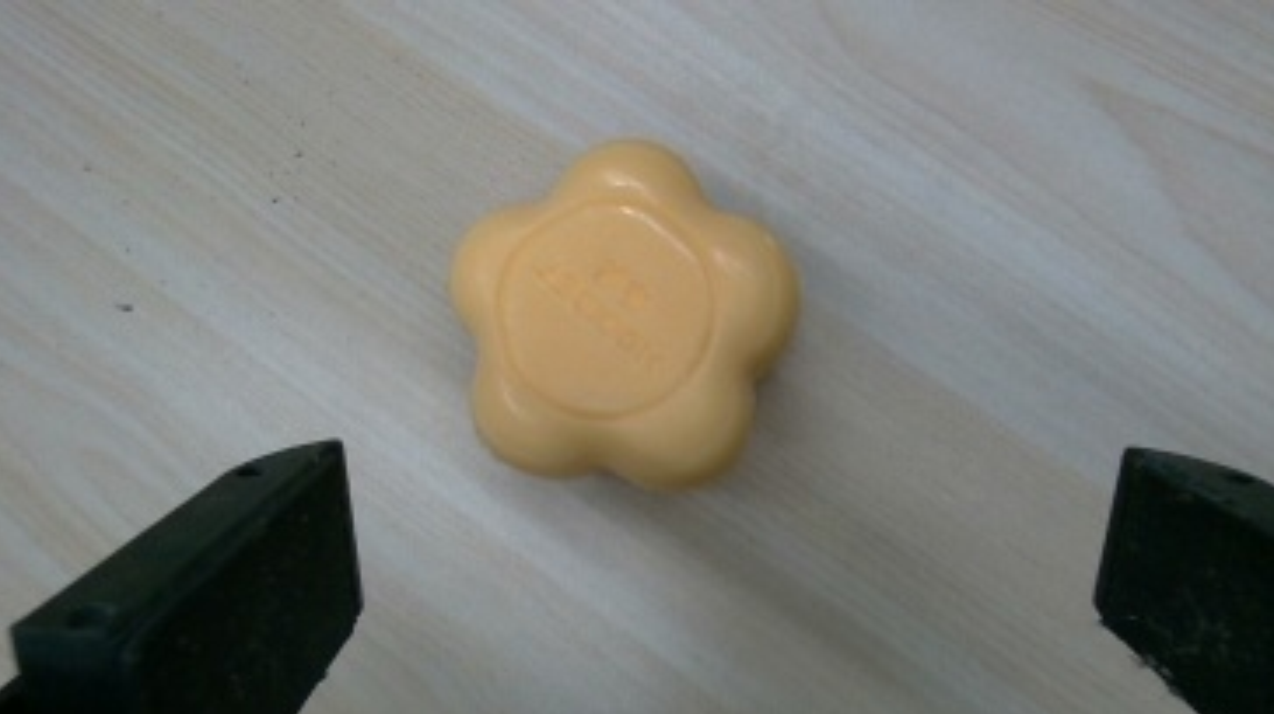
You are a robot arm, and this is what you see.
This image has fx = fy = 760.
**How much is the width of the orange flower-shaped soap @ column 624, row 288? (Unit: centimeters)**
5.9

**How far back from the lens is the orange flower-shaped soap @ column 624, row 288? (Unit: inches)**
5.2

